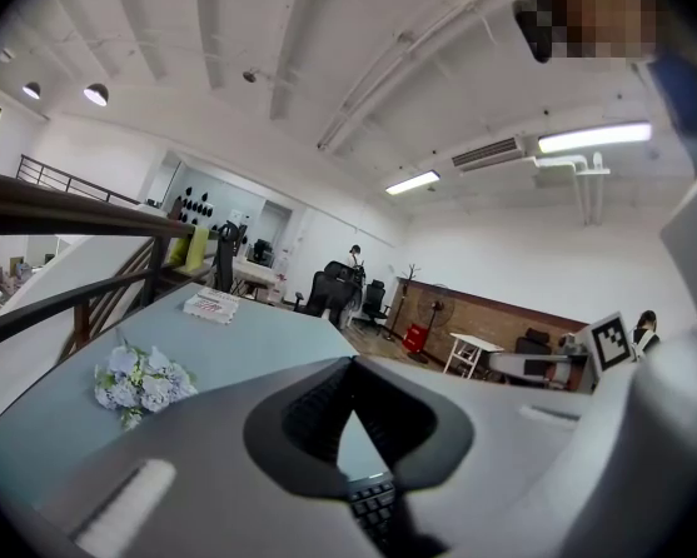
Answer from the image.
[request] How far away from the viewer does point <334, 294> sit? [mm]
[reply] 2009 millimeters
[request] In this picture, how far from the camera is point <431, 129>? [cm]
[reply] 223.9 centimeters
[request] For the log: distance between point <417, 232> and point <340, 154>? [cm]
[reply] 263.2 centimeters
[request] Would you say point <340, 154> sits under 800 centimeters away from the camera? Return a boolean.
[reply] true
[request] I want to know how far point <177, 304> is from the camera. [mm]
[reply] 511 millimeters
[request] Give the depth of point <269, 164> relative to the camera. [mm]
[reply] 3312 millimeters
